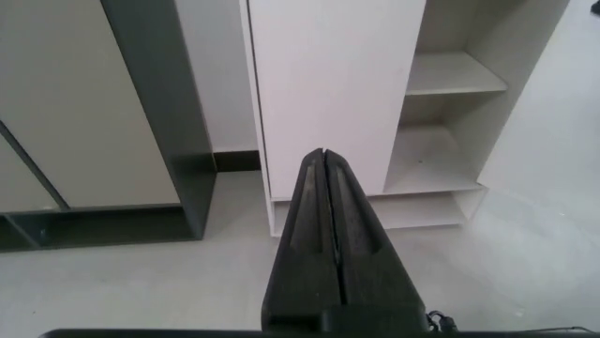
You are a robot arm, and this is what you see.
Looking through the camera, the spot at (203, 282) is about 25.5 in away.
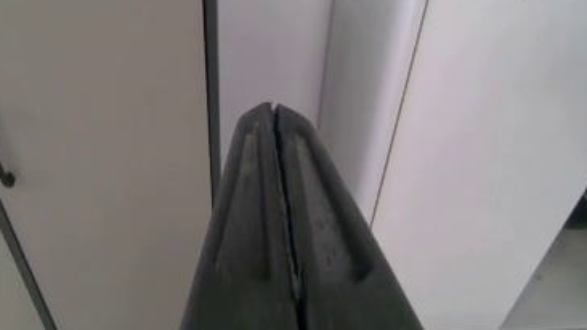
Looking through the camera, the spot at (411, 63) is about 19.5 in away.
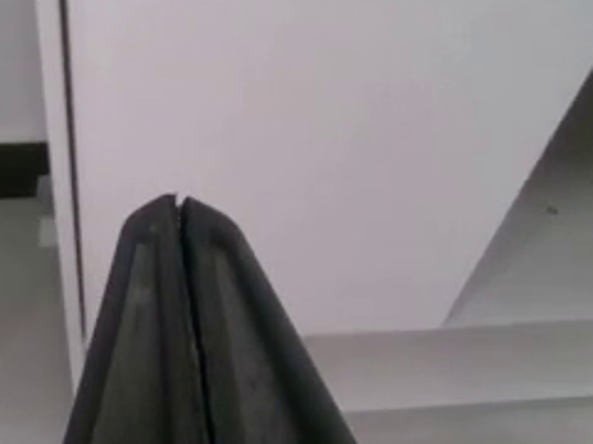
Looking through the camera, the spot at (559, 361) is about 27.1 in away.
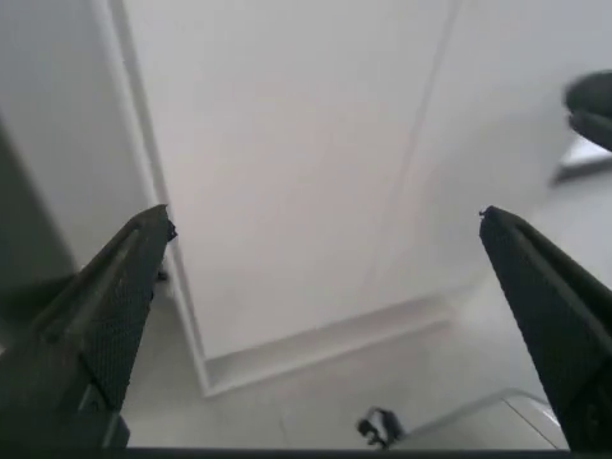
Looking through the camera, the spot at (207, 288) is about 17.6 in away.
